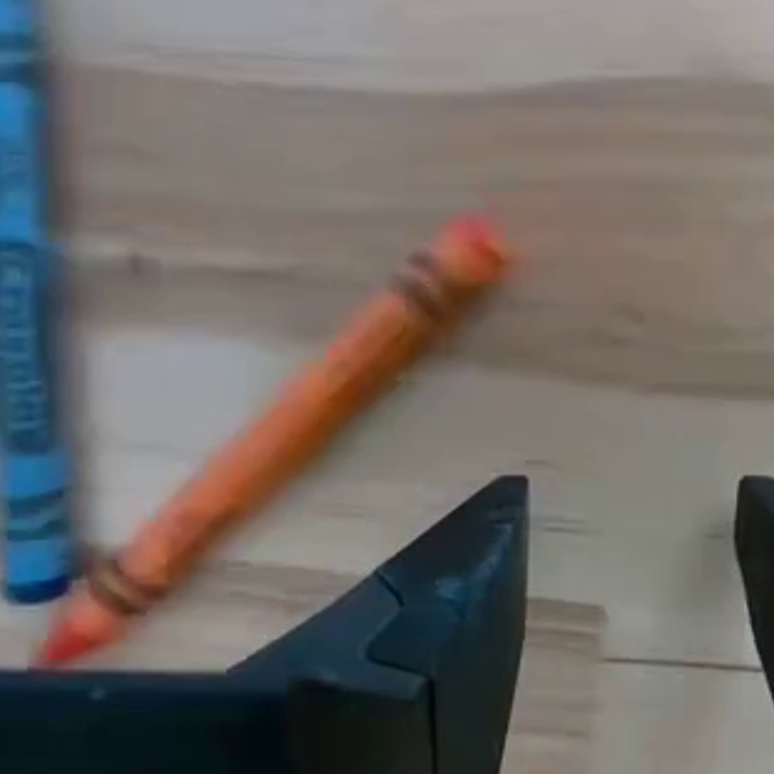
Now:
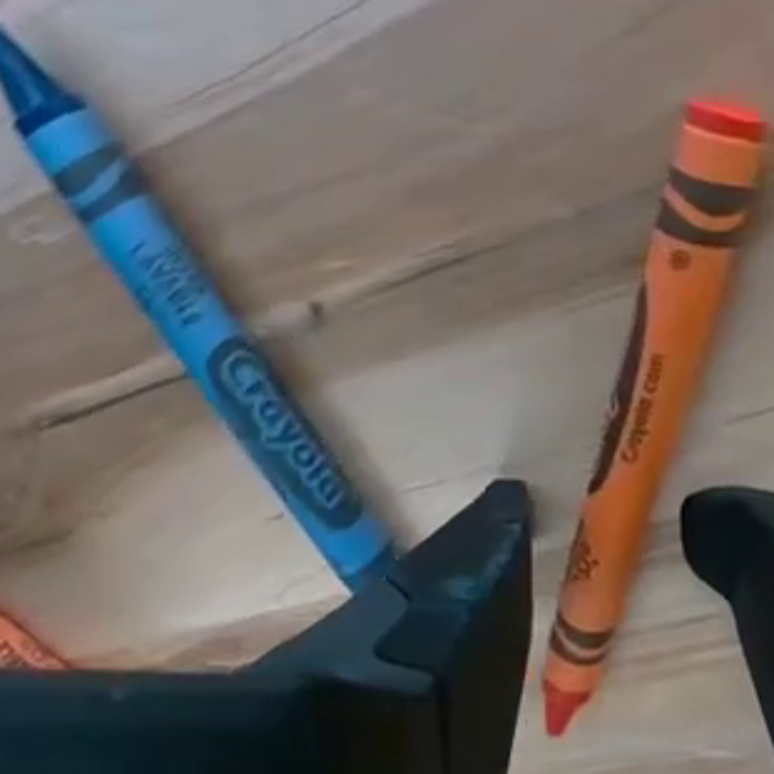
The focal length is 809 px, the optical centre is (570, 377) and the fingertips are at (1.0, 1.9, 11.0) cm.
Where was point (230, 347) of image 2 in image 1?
[14, 245]
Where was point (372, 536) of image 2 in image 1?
[55, 469]
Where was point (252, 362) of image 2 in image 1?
[24, 267]
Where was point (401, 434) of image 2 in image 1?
[133, 393]
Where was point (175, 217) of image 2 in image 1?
[50, 122]
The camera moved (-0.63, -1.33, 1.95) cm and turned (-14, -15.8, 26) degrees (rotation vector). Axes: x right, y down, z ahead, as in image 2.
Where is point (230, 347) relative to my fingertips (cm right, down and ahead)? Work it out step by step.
Match in image 1: (14, 245)
Lens distortion: small
Corrected for the turn = (14, 245) rotated by (14, 15.8, -26) degrees = (237, 260)
Parallax in y = 260 − 347 = -87 px
Pixels from centre = 260 − 377 = -117 px
Depth = (focal length × move down − pixels from centre × move ahead) ÷ parallax = (809 × (-1.33) − (-117) × 1.95) ÷ (-87) = (-1075.97 − (-228.15)) ÷ (-87) = -847.82 ÷ (-87) = 9.7 cm
Right of the camera = (x − centre x) × depth ÷ focal length = (230 − 570) × 9.7 ÷ 809 = -4.1 cm
Down from the camera = (y − centre y) × depth ÷ focal length = (347 − 377) × 9.7 ÷ 809 = -0.4 cm
Offset = (right, down, depth) − fingertips = (-4.1, -0.4, 9.7) − (1.0, 1.9, 11.0) = (-5.1, -2.3, -1.3) cm
Is that point where the fingertips would close? no
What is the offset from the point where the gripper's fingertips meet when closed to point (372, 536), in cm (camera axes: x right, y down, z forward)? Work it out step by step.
Match in image 1: (55, 469)
Lens distortion: small
Corrected for the turn = (55, 469) rotated by (14, 15.8, -26) degrees = (366, 419)
Parallax in y = 419 − 536 = -117 px
Pixels from centre = 419 − 377 = 42 px
Depth = (focal length × move down − pixels from centre × move ahead) ÷ parallax = (809 × (-1.33) − 42 × 1.95) ÷ (-117) = (-1075.97 − 81.9) ÷ (-117) = -1157.87 ÷ (-117) = 9.9 cm
Right of the camera = (x − centre x) × depth ÷ focal length = (372 − 570) × 9.9 ÷ 809 = -2.4 cm
Down from the camera = (y − centre y) × depth ÷ focal length = (536 − 377) × 9.9 ÷ 809 = 1.9 cm
Offset = (right, down, depth) − fingertips = (-2.4, 1.9, 9.9) − (1.0, 1.9, 11.0) = (-3.4, 0.0, -1.1) cm
Is that point where the fingertips would close? maybe
